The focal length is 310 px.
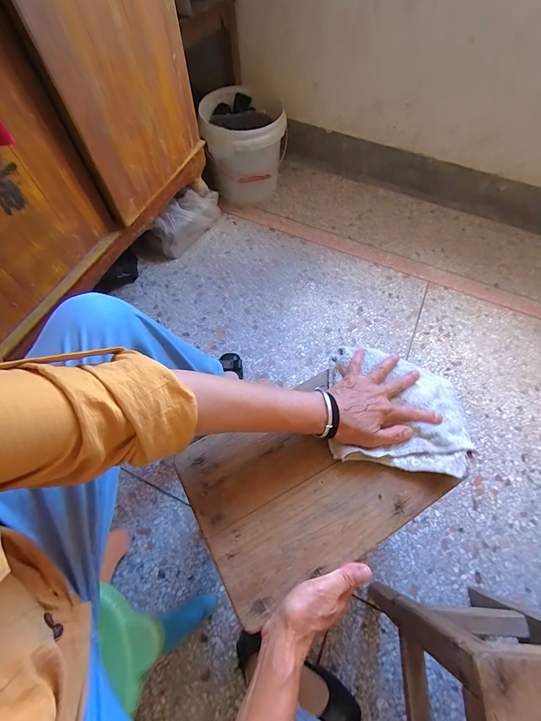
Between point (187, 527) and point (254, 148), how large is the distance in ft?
3.479

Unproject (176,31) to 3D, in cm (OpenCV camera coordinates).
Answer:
(-19.9, -69.6, 65.4)

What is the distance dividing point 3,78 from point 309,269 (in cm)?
76.0

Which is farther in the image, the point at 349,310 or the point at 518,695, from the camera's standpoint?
the point at 349,310

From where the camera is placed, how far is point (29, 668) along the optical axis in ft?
0.711

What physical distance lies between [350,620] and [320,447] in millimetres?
430

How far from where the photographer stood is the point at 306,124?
1151mm

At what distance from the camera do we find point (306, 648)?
0.287m

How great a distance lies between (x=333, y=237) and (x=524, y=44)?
2.195ft

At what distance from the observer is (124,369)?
270 mm

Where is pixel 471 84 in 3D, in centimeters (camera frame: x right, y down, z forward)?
(59.1, -81.3, 90.8)

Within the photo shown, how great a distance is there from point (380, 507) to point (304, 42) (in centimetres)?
134.8

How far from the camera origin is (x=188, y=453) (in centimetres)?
39.1

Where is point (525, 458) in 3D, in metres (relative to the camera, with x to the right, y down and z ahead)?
(0.603, 0.232, 0.728)

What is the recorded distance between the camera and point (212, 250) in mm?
1027

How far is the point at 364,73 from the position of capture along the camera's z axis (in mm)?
986

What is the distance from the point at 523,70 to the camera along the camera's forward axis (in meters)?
0.860

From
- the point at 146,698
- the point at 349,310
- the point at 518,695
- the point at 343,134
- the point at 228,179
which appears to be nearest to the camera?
the point at 518,695

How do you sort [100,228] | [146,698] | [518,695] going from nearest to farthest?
[518,695]
[146,698]
[100,228]

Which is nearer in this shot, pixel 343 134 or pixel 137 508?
pixel 137 508

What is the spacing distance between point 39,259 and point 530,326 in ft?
4.133

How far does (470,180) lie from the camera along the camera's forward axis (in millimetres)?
1056
